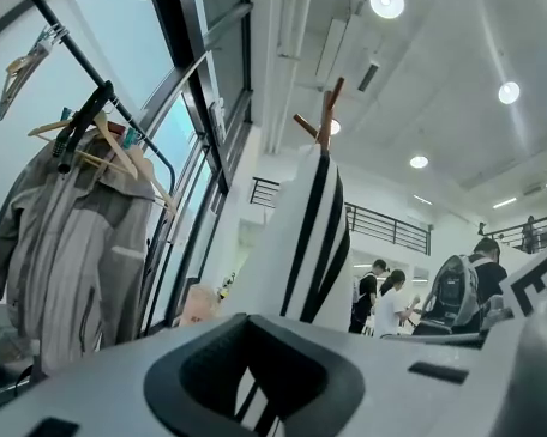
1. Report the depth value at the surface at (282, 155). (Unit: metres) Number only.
5.55
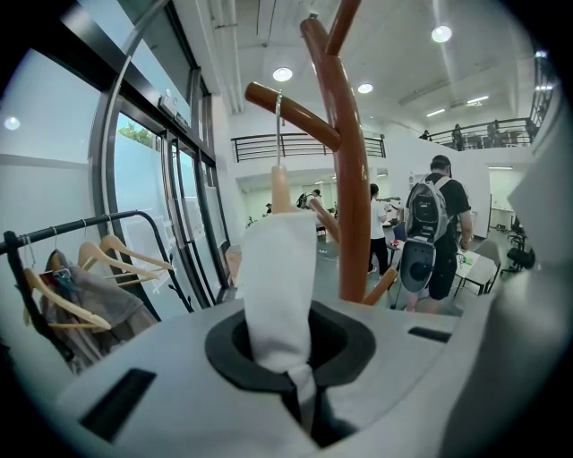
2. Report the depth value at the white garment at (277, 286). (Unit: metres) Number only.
0.07
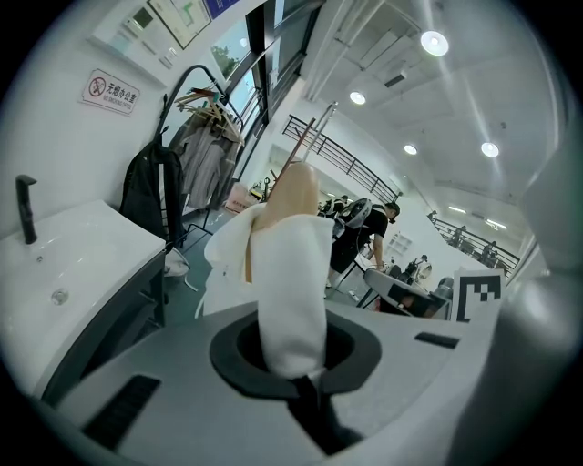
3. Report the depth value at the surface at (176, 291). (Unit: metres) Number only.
0.91
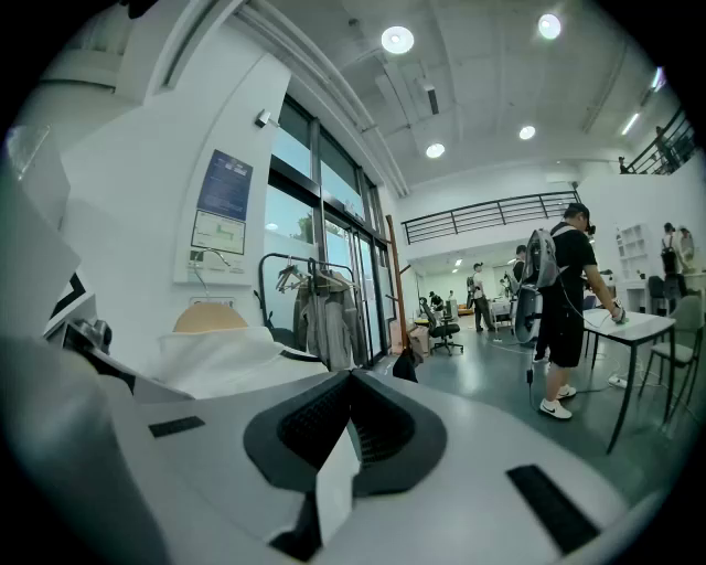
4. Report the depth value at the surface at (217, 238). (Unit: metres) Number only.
0.74
